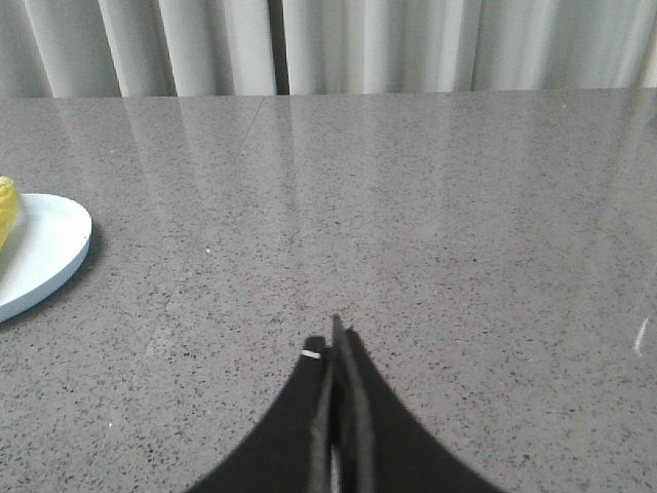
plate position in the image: 51,258
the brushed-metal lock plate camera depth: No brushed-metal lock plate in this image.
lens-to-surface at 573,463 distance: 26 centimetres.
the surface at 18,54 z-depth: 77 centimetres.
